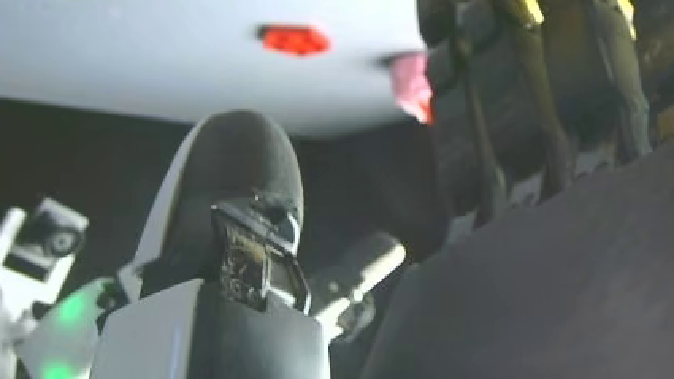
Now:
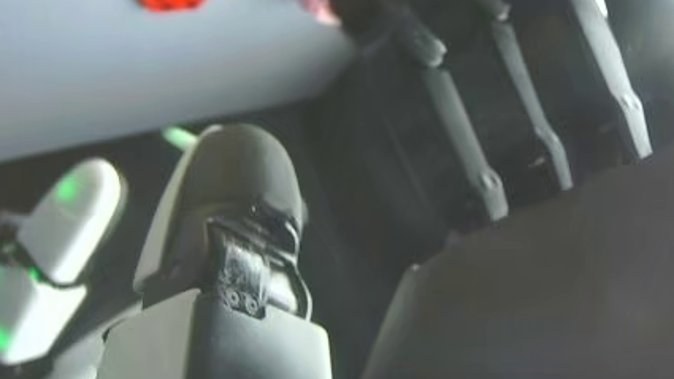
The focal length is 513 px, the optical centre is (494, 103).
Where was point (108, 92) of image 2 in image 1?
[158, 82]
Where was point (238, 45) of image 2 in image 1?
[302, 88]
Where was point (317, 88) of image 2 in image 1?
[329, 135]
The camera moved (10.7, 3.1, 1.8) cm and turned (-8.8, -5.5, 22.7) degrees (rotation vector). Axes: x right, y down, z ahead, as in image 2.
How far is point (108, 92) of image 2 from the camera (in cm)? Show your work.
Match in image 1: (158, 82)
Lens distortion: small
Corrected for the turn = (158, 82) rotated by (8.8, 5.5, -22.7) degrees = (225, 123)
Disparity in x = 225 − 108 = 117 px
Pixels from centre = 225 − 494 = -269 px
Depth = (focal length × move right − pixels from centre × move ahead) ÷ disparity = (513 × 10.7 − (-269) × 1.8) ÷ 117 = (5489.1 − (-484.2)) ÷ 117 = 5973.3 ÷ 117 = 51.1 cm
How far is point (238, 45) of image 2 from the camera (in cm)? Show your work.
Match in image 1: (302, 88)
Lens distortion: small
Corrected for the turn = (302, 88) rotated by (8.8, 5.5, -22.7) degrees = (348, 76)
Disparity in x = 348 − 238 = 110 px
Pixels from centre = 348 − 494 = -146 px
Depth = (focal length × move right − pixels from centre × move ahead) ÷ disparity = (513 × 10.7 − (-146) × 1.8) ÷ 110 = (5489.1 − (-262.8)) ÷ 110 = 5751.9 ÷ 110 = 52.3 cm
